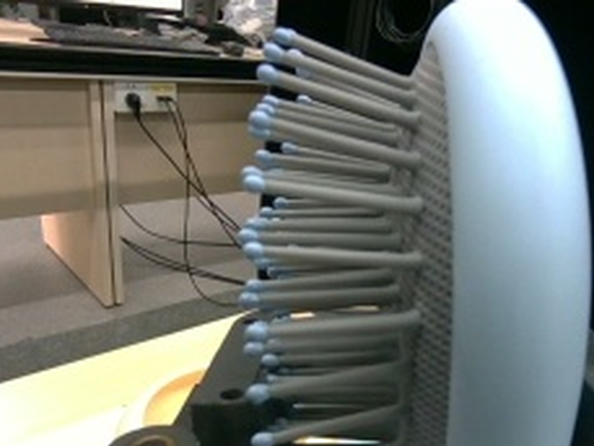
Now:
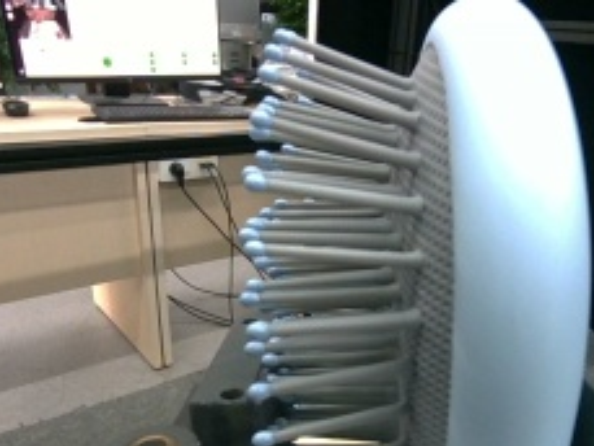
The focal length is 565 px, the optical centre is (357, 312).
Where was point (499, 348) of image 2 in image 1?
moved
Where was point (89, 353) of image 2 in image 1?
[37, 289]
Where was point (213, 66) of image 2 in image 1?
[175, 1]
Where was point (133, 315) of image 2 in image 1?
[84, 251]
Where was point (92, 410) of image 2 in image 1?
[38, 342]
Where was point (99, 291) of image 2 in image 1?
[48, 228]
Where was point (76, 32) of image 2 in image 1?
out of view
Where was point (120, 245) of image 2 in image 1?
[72, 175]
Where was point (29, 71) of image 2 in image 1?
out of view
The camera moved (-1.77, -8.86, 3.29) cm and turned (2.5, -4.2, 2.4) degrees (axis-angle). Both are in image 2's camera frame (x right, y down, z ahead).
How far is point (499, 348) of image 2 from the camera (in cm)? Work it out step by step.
In image 1: it moved, so can't triangulate
Depth ~ 6.5 cm
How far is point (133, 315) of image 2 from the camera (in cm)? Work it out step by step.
In image 1: (84, 251)
Lens distortion: small
With the camera's turn undone = (84, 251) rotated by (-2.5, 4.2, -2.4) degrees = (133, 288)
Parallax in y = 288 - 315 = -27 px
Pixels from centre = 288 - 312 = -24 px
Depth = (focal length * move down - pixels from centre * move ahead) / parallax = (565 * (-8.86) - (-24) * 3.29) / (-27) = (-5005.9 - (-78.96)) / (-27) = -4926.94 / (-27) = 182.5 cm
